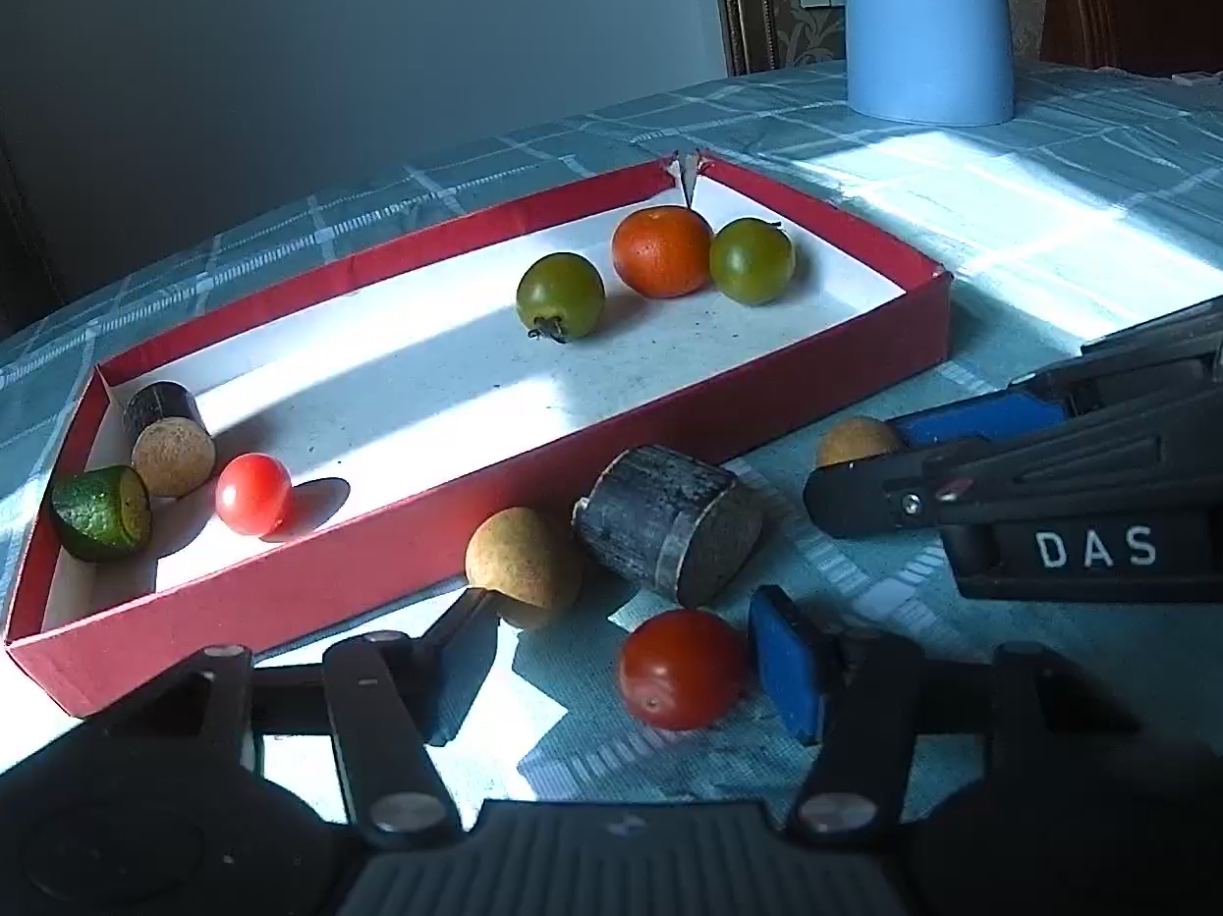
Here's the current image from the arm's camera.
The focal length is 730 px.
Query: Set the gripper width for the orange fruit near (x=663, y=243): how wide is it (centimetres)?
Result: about 4.1 cm
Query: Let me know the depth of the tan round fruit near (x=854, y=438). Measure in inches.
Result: about 7.2 in
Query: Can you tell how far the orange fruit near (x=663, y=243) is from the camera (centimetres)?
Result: about 29.5 cm
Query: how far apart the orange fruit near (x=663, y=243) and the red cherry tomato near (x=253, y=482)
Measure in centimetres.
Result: about 18.3 cm
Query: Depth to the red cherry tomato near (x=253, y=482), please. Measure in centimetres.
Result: about 20.8 cm
